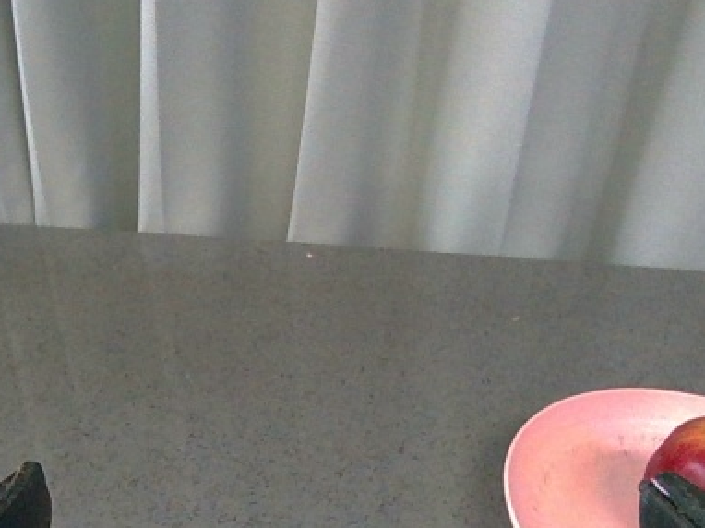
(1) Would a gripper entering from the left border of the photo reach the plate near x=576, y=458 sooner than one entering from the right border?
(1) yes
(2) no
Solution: 2
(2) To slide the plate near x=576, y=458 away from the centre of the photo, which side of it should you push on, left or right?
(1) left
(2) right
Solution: 1
